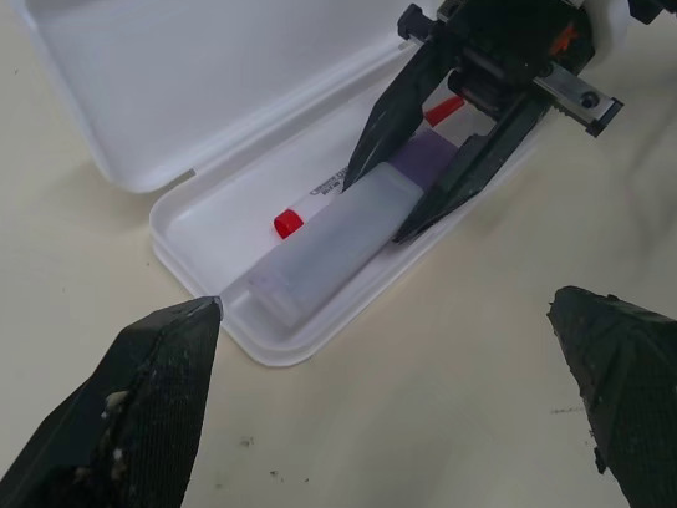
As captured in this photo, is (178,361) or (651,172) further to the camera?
(651,172)

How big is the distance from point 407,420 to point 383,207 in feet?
0.276

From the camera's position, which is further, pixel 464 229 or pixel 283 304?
pixel 464 229

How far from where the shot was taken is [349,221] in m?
0.197

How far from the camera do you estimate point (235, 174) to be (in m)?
0.234

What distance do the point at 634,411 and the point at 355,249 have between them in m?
0.130

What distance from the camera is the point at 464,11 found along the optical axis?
18.2 cm

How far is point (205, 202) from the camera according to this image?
22.5cm

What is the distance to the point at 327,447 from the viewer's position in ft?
0.574

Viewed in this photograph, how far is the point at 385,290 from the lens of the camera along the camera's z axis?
0.689ft

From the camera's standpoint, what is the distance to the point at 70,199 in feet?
0.710

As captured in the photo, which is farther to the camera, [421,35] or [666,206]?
[666,206]

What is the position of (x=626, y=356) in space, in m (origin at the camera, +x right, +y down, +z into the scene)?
(0.045, 0.016, 0.075)

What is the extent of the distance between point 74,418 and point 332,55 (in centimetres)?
25.0

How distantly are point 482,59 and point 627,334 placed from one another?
0.136 meters

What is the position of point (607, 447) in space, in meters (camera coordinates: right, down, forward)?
(0.045, 0.033, 0.080)

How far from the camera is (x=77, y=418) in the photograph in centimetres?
6.1

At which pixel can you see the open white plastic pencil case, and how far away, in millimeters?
(199, 155), 240 millimeters
